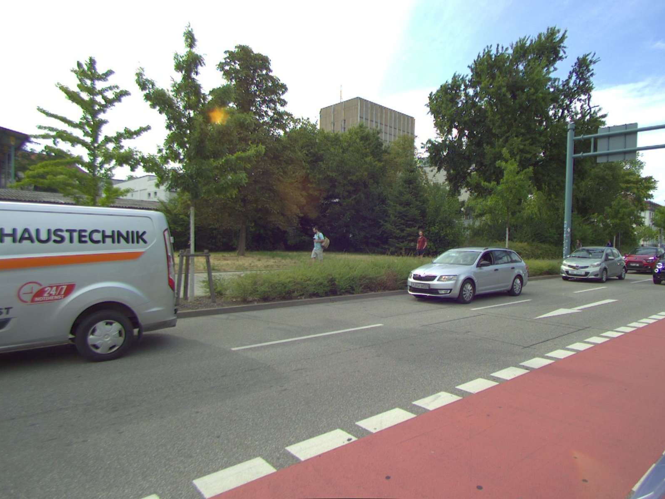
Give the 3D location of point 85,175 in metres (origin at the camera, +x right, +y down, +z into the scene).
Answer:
(-9.65, -2.78, 16.60)

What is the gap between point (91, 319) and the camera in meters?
5.61

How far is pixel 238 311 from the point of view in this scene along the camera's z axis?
930 centimetres

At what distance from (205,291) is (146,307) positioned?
4.83 m

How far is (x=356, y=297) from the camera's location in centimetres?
1144

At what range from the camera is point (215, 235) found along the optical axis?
3000 cm

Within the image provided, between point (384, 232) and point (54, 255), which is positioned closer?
point (54, 255)

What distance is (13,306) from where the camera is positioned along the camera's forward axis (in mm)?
4896

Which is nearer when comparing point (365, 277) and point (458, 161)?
point (365, 277)

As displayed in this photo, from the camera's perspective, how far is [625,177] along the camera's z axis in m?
44.8

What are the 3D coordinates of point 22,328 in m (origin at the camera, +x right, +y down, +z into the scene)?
(-3.59, 0.88, 4.96)

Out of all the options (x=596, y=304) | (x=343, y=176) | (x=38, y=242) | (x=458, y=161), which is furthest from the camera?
(x=458, y=161)

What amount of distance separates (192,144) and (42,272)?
431cm

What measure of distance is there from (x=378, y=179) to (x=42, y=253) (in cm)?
3318

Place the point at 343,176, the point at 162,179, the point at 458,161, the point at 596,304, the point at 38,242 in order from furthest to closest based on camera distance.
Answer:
the point at 458,161 > the point at 343,176 > the point at 596,304 > the point at 162,179 > the point at 38,242

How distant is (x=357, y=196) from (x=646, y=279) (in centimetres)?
1911

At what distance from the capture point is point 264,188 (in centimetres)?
2134

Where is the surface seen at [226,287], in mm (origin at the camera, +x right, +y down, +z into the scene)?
(-2581, 896, 10203)

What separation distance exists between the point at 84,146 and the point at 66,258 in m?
14.3

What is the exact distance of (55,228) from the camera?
16.8ft

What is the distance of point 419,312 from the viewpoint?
9.12 meters

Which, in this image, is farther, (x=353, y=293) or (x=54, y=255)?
(x=353, y=293)

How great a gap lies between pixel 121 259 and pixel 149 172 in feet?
13.2
